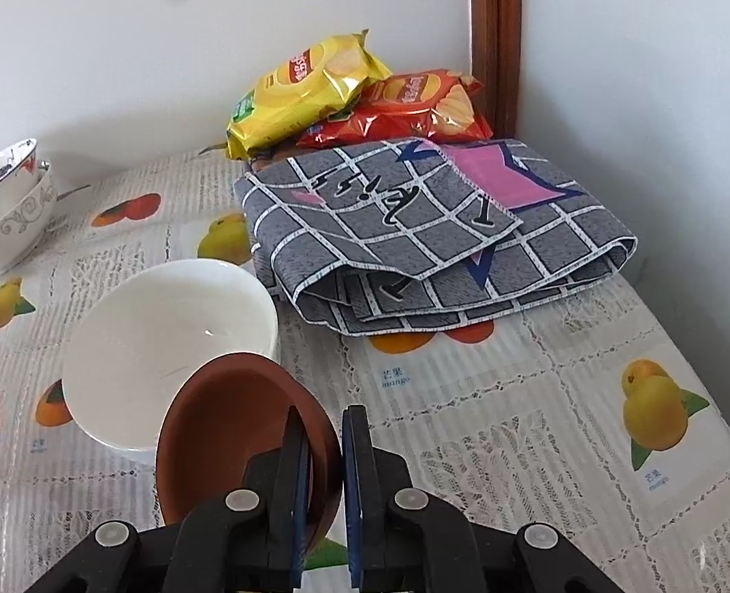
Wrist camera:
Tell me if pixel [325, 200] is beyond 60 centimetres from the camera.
Nope
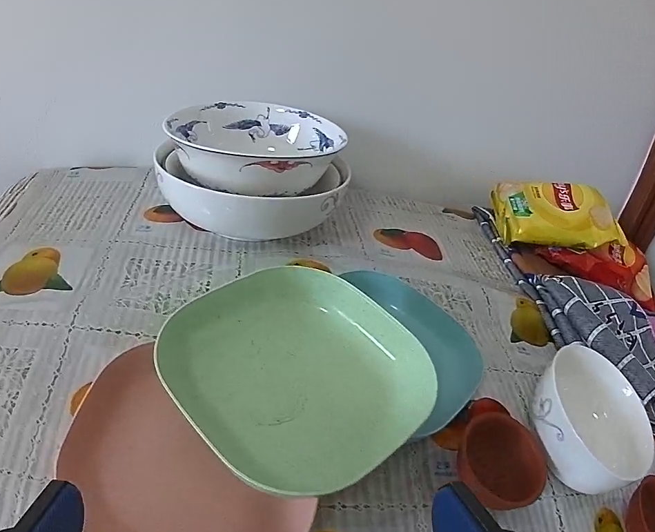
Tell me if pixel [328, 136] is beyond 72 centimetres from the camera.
Nope
